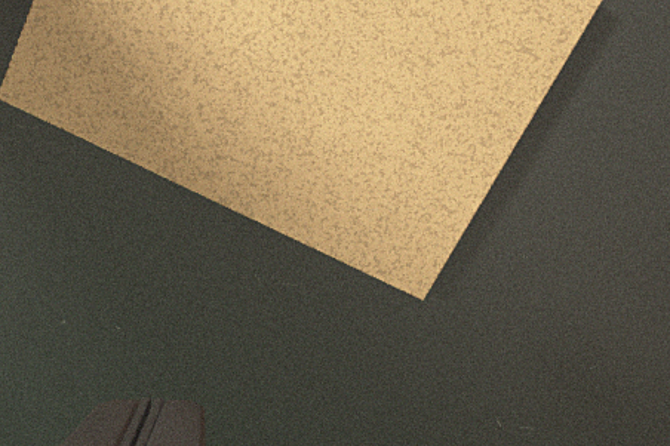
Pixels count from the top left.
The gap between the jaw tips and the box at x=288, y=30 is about 25 cm.
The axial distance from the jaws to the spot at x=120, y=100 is 25 cm.
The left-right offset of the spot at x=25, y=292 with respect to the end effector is 17 cm left.
